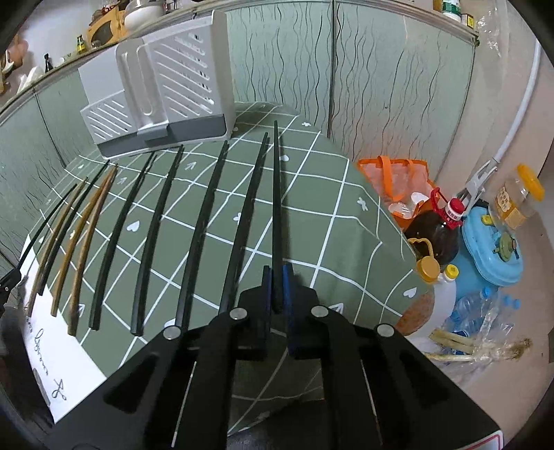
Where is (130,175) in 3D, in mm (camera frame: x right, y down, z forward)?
(-197, -63, 238)

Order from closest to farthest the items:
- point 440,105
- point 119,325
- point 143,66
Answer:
point 119,325 < point 143,66 < point 440,105

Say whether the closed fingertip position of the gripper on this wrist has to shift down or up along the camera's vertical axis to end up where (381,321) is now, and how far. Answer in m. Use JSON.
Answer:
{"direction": "down", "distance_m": 0.052}

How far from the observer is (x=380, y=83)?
18.20 inches

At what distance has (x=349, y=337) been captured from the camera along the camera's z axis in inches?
2.55

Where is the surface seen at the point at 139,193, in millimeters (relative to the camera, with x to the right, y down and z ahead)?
(-157, -32, 209)

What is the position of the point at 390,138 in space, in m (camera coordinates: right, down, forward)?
(0.373, -0.270, 0.579)

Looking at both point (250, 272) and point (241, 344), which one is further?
point (250, 272)

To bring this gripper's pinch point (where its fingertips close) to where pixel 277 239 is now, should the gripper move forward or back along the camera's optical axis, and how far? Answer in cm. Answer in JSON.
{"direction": "forward", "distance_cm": 2.8}

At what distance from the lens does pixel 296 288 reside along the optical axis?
10.1 cm

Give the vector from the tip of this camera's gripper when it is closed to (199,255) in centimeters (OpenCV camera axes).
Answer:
(-6.0, -1.0, 2.7)

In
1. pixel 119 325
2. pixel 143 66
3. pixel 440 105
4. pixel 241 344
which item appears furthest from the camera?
pixel 440 105

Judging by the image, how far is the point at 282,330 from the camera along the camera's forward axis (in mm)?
117

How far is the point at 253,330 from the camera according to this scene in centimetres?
7.4

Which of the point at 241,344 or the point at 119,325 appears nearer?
the point at 241,344

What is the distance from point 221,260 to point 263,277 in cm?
5.3

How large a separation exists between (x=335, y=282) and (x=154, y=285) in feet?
0.436

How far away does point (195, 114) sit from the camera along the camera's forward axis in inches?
9.33

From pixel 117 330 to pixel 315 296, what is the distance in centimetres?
14.7

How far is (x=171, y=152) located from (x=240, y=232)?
18.4cm

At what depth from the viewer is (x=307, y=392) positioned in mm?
124

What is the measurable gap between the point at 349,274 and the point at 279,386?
0.299 ft

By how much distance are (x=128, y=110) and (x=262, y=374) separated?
1.106ft

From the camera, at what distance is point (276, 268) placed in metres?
0.136

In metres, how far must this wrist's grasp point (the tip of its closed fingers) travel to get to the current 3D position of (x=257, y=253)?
0.032

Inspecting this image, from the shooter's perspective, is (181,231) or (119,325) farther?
(181,231)

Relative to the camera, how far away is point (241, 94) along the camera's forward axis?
0.635 m
